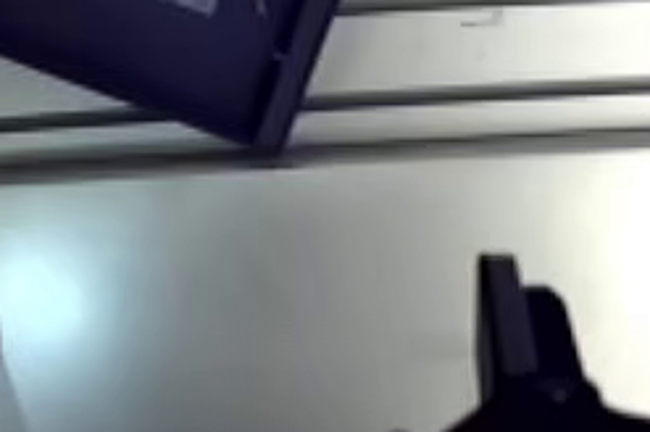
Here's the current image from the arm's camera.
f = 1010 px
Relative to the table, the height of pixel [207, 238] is 0.0 inches.
